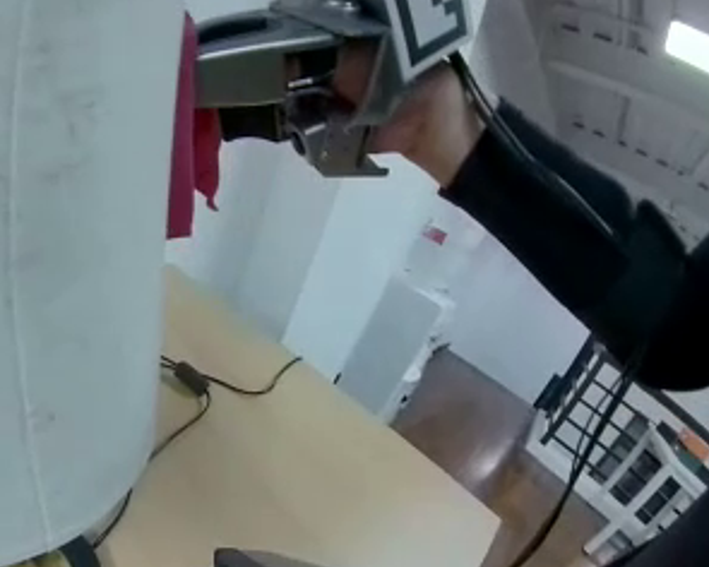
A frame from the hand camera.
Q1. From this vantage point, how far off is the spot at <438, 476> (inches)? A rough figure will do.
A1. It's about 22 inches away.

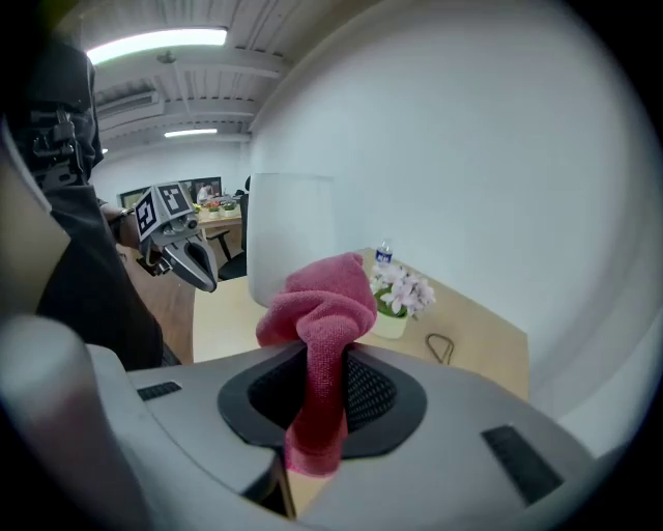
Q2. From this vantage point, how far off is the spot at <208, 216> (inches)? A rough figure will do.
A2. It's about 55 inches away.

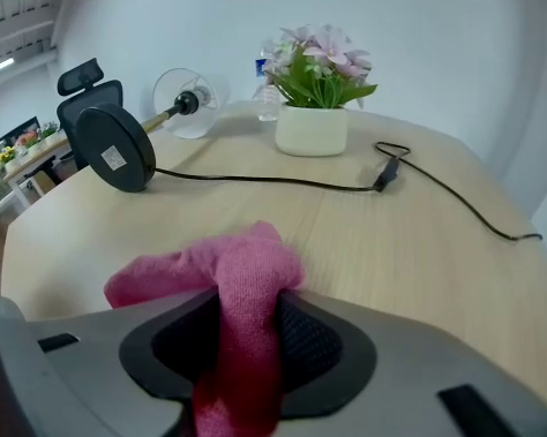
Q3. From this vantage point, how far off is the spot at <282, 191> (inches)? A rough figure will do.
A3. It's about 8 inches away.

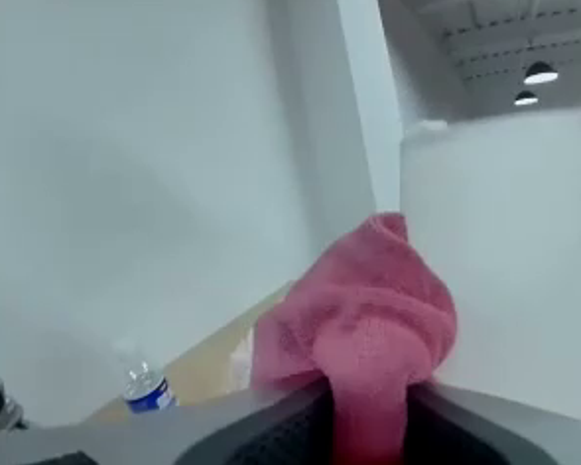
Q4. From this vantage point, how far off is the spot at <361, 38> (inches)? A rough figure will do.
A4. It's about 47 inches away.

